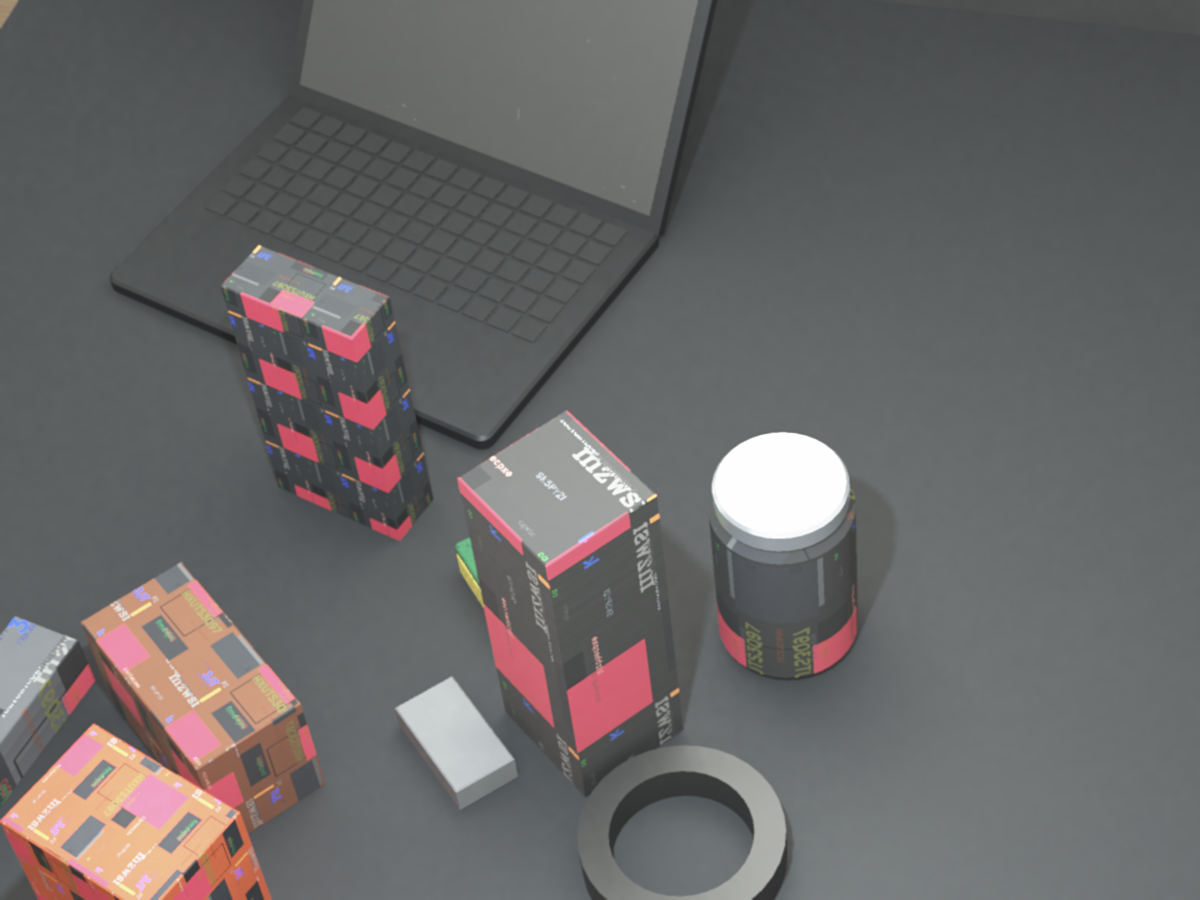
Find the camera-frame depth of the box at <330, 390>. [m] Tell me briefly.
The box at <330, 390> sits 1.40 m from the camera.
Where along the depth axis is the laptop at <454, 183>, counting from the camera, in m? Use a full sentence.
The estimated depth of the laptop at <454, 183> from the camera is 1.66 m.
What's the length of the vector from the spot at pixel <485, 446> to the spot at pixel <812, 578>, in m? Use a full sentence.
The estimated distance from the spot at pixel <812, 578> to the spot at pixel <485, 446> is 0.28 m.
